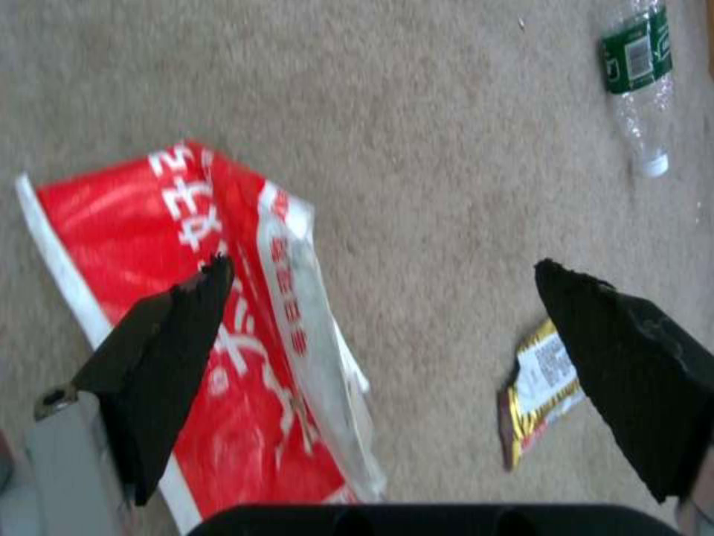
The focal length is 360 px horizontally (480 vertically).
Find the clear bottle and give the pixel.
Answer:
(637, 67)

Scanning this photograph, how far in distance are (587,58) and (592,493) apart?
0.354 metres

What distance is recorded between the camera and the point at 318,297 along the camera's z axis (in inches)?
4.66

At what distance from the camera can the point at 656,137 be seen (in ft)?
1.447

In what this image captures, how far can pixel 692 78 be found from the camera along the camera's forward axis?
0.687 metres

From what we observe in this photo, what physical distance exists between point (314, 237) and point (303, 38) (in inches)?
3.20

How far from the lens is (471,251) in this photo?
0.266 m

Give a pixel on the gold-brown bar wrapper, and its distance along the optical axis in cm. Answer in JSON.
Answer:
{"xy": [538, 388], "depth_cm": 28.7}

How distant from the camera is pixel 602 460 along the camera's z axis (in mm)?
366

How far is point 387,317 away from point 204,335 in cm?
12.8

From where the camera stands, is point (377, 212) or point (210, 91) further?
point (377, 212)

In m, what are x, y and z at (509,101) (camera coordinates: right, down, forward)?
(0.131, -0.108, 0.310)

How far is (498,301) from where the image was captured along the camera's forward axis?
0.281m

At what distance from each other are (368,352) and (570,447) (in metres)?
0.244

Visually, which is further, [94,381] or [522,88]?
[522,88]

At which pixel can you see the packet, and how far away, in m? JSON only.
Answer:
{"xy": [134, 216], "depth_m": 0.130}

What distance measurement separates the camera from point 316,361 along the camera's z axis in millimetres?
118

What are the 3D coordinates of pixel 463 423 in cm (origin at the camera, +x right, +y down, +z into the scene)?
(7.3, 7.9, 24.9)

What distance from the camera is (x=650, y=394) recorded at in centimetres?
8.0

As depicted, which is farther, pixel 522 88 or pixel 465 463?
pixel 522 88
